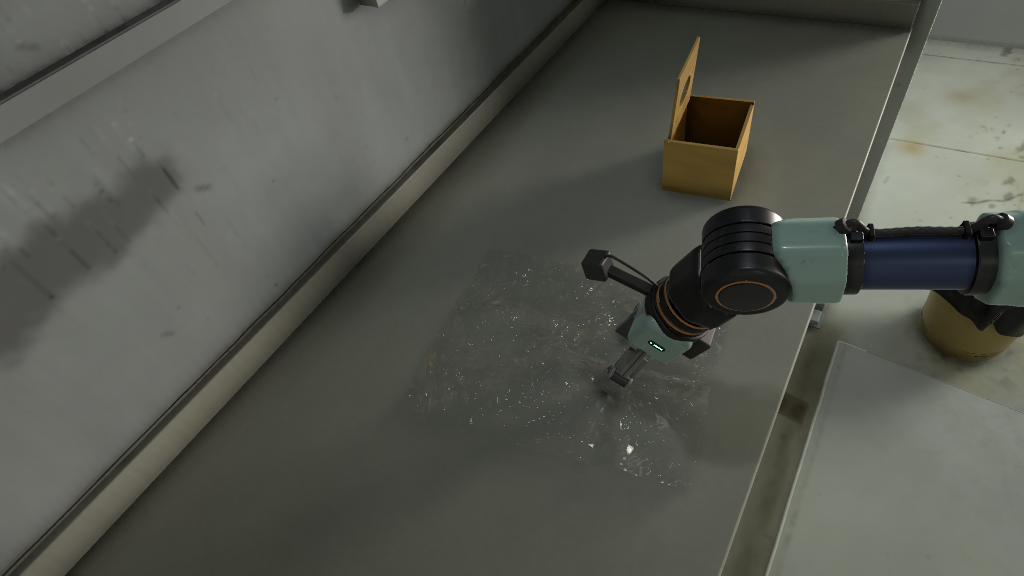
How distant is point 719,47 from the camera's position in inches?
44.61

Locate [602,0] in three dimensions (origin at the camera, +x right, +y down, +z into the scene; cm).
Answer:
(20.1, -63.9, 132.2)

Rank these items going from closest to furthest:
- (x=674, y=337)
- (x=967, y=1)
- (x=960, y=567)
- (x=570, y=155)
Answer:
1. (x=674, y=337)
2. (x=570, y=155)
3. (x=960, y=567)
4. (x=967, y=1)

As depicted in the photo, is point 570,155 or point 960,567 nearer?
point 570,155

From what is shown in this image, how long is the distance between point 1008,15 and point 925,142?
73.9 centimetres

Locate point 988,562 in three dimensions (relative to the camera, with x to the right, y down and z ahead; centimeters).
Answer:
(99.0, 57.0, 123.5)

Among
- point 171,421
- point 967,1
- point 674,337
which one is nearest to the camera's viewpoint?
point 674,337

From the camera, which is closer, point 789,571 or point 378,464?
point 378,464

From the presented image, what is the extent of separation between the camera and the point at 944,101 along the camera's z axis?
2204 millimetres

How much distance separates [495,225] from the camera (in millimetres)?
905

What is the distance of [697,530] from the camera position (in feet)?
1.894

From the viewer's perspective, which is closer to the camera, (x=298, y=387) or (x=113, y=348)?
(x=113, y=348)

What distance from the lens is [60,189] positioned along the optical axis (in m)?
0.544

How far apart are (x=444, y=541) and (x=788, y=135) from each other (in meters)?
0.782

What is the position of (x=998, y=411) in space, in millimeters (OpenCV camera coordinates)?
(1173, 298, 1433)

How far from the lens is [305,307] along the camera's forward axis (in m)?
0.830

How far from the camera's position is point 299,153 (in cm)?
76.2

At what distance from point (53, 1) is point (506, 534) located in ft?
2.059

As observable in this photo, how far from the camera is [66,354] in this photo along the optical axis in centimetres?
59.3

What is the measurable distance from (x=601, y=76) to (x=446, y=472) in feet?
2.647

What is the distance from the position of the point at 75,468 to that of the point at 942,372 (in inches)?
70.94

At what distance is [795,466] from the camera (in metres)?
1.425

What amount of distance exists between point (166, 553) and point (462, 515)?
32.8 centimetres
